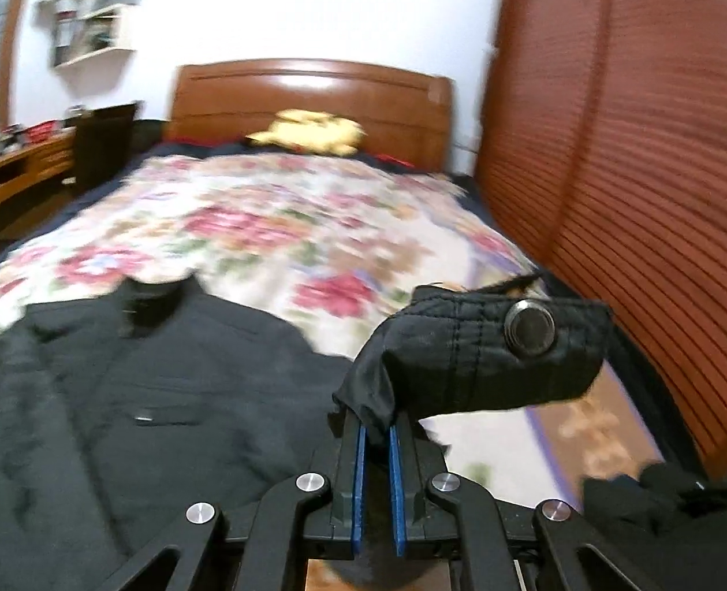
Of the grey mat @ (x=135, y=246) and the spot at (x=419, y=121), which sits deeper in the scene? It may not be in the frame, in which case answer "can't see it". can't see it
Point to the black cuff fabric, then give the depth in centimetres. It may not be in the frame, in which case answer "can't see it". (x=484, y=357), 10.7 cm
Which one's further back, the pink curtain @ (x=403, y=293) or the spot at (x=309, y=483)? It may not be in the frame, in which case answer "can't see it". can't see it
